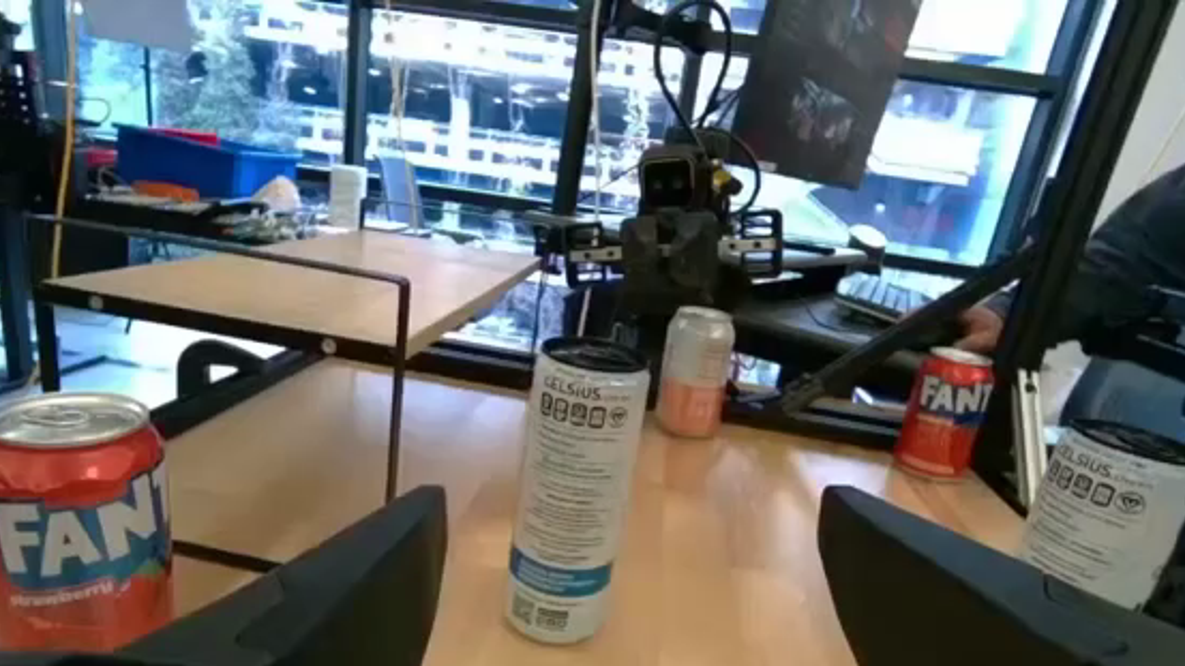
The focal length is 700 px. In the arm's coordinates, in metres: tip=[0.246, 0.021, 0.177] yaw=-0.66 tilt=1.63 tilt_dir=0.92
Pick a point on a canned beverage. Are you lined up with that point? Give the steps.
Canned beverage: pixel (67, 461)
Spot straight below the gripper: below the picture
Error right in the picture ≈ -0.184 m
Error up in the picture ≈ 0.134 m
Picture right, in the arm's axes = (cos(yaw), sin(yaw)) = (cos(-0.66), sin(-0.66)) = (0.790, -0.613)
Picture up, in the arm's axes = (-sin(yaw), cos(yaw)) = (0.613, 0.790)
Move = error right × picture right + error up × picture up = -0.184 × (0.790, -0.613) + 0.134 × (0.613, 0.790) = (-0.063, 0.219) m
New position = tip + move = (0.246, 0.021) + (-0.063, 0.219) = (0.183, 0.240) m
Distance to move = √((-0.063)² + 0.219²) = 0.228 m
Lined up (within 0.02 m)? 0.228 ≥ 0.02, so no
